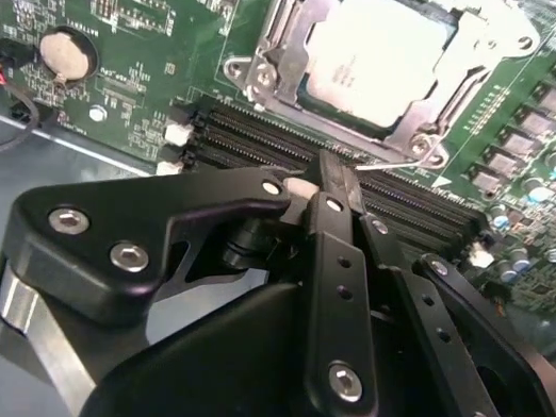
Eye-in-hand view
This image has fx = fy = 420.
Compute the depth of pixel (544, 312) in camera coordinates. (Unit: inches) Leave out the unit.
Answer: 9.2
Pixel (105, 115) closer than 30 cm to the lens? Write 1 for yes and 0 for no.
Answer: 1
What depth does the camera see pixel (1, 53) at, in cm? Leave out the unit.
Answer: 17.1
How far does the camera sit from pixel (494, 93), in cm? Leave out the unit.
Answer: 16.1
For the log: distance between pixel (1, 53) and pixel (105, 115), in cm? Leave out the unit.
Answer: 4.5
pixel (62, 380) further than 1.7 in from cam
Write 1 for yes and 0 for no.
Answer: 1
